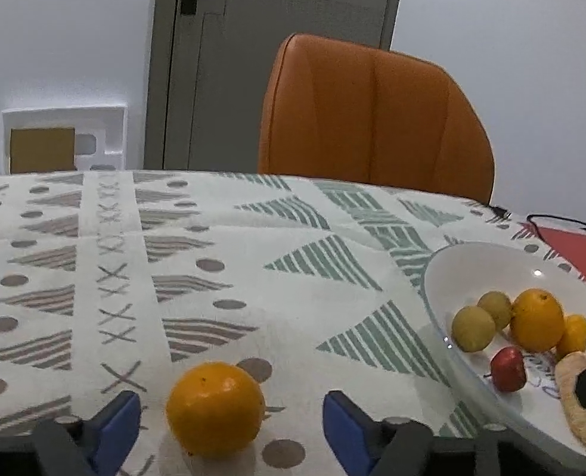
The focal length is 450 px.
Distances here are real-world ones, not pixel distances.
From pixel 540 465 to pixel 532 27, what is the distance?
1.239 m

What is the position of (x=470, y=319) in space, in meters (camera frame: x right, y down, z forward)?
(0.106, 0.045, 0.245)

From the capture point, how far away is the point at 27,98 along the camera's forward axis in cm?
131.0

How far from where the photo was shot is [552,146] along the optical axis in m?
0.959

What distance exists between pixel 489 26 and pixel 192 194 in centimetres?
117.5

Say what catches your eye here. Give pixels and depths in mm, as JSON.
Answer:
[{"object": "loose orange", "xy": [216, 409], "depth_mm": 149}, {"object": "patterned tablecloth", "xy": [59, 266], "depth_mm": 249}]

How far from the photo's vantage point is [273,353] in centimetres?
21.6

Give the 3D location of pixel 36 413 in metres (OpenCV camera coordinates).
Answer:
(-0.104, 0.070, 0.149)

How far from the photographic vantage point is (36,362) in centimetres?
17.4

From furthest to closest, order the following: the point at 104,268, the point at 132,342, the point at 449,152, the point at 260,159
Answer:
the point at 449,152, the point at 260,159, the point at 104,268, the point at 132,342

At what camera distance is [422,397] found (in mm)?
211

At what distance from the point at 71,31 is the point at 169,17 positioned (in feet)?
1.118

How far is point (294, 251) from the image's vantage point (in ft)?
1.027

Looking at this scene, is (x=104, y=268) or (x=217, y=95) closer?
(x=104, y=268)

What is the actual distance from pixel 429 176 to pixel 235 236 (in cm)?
57.7

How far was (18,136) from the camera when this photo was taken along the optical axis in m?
1.313

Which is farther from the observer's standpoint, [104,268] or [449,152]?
[449,152]

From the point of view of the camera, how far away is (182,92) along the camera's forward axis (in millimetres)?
1496
